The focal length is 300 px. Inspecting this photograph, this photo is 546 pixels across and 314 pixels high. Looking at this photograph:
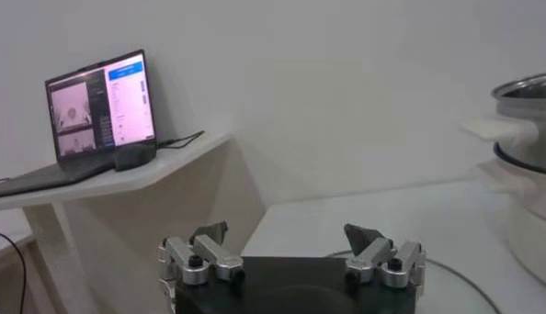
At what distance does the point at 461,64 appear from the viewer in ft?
1.97

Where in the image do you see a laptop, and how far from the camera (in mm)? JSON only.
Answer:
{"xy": [99, 104], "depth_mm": 833}

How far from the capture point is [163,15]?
0.76m

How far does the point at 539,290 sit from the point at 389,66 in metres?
0.46

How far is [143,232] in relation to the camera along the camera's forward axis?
96.5cm

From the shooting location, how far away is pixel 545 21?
541 millimetres

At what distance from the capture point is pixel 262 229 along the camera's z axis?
678 mm

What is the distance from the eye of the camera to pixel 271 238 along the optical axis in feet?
2.06

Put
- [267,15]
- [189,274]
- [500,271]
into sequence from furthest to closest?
[267,15] > [500,271] > [189,274]

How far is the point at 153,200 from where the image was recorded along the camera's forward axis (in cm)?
91.7

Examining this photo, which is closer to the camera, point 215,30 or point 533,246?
point 533,246

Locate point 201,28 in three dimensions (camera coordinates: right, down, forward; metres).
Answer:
(-0.174, -0.315, 0.736)

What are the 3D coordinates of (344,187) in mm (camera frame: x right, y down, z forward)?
(173, 75, 735)

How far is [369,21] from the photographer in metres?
0.63

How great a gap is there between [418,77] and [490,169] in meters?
0.33

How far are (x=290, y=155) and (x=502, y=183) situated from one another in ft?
1.56

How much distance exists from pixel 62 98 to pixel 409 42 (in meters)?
0.94

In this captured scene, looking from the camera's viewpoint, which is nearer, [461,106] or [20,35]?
[461,106]
